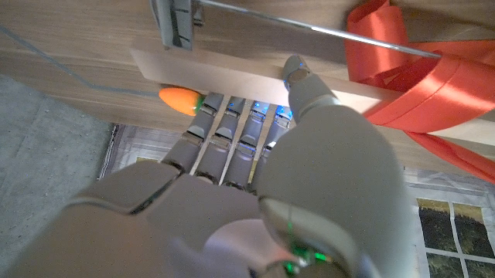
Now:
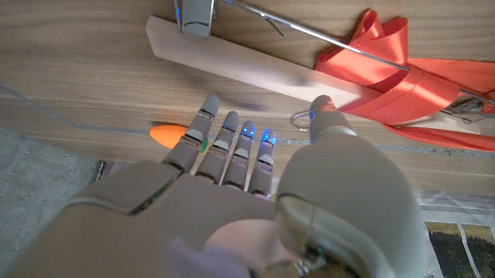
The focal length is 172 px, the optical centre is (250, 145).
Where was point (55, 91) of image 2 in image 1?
[71, 48]
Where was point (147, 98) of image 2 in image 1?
hidden
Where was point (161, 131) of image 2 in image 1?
[169, 94]
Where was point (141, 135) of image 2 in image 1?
[151, 98]
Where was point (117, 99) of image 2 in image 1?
[128, 58]
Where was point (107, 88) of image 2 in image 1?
[119, 47]
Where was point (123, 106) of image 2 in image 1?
[134, 66]
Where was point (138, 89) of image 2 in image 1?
hidden
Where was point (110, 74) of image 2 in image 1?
[121, 32]
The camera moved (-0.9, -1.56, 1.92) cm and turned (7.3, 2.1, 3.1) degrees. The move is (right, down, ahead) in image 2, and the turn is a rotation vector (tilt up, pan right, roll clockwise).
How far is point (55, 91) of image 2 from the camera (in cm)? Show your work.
Match in image 1: (71, 48)
Lens distortion: small, but non-square pixels can throw off triangulation
Depth ≈ 23.6 cm
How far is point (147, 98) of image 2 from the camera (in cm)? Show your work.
Match in image 1: hidden, so can't triangulate
Depth ≈ 22.9 cm
